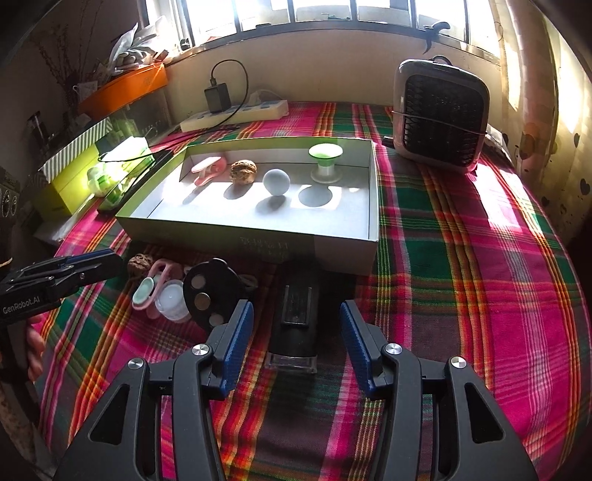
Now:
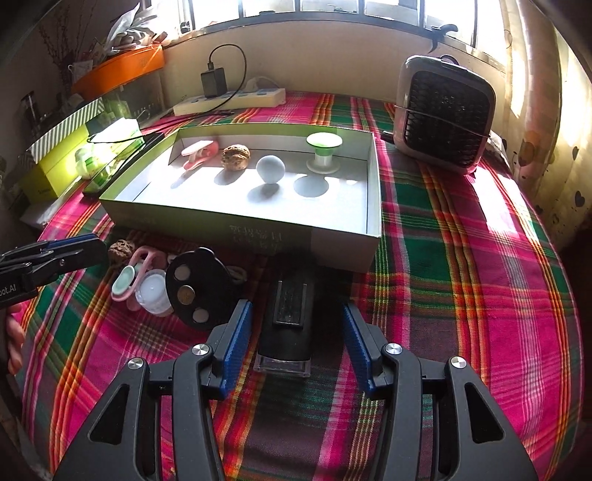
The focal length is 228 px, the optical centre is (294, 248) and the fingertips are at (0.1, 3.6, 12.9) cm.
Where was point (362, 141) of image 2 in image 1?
[362, 149]
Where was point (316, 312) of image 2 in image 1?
[321, 312]
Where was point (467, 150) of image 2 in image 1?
[465, 149]
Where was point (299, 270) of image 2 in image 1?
[305, 275]
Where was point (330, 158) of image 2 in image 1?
[332, 168]
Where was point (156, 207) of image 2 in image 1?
[170, 223]
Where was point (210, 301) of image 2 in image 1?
[224, 307]
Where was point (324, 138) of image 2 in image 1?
[325, 149]
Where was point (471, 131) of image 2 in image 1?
[468, 130]
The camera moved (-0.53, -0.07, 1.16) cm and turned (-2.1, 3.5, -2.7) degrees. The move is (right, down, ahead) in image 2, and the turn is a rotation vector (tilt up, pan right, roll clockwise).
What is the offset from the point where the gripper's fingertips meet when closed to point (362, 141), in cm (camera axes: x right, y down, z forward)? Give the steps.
In image 1: (362, 149)
Lens distortion: too large to triangulate
Depth ≈ 20.8 cm
Right of the camera ≈ 7.0 cm
Down from the camera ≈ -10.9 cm
Offset = (right, down, depth) - fingertips = (7.0, -10.9, 20.8) - (0.1, 3.6, 12.9) = (6.9, -14.5, 7.9) cm
Would closing now pinch that exact spot? no
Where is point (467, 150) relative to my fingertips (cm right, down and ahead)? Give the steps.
In image 1: (465, 149)
Lens distortion: noticeable, but triangulation still works here
Corrected for the turn = (465, 149) rotated by (2.1, -3.5, 2.7) degrees = (451, 151)
Parallax in x = 451 - 467 = -16 px
Pixels from centre = 451 - 294 = 157 px
Depth = (focal length · move right - pixels from centre · move ahead) / parallax = (228 · (-0.53) - 157 · 1.16) / (-16) = (-120.84 - 182.12) / (-16) = -302.96 / (-16) = 18.9 cm
Right of the camera ≈ 20.0 cm
Down from the camera ≈ -11.3 cm
Offset = (right, down, depth) - fingertips = (20.0, -11.3, 18.9) - (0.1, 3.6, 12.9) = (19.9, -14.9, 6.0) cm
Would closing now pinch that exact spot? no
